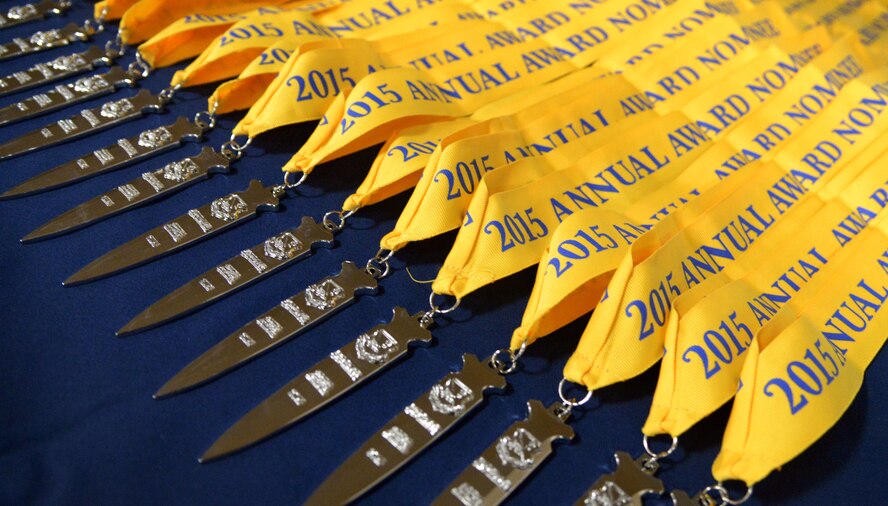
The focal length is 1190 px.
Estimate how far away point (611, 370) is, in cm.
41.9
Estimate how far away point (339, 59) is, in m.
0.51
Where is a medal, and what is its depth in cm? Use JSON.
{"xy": [324, 382], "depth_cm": 41.5}
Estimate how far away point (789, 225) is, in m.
0.49
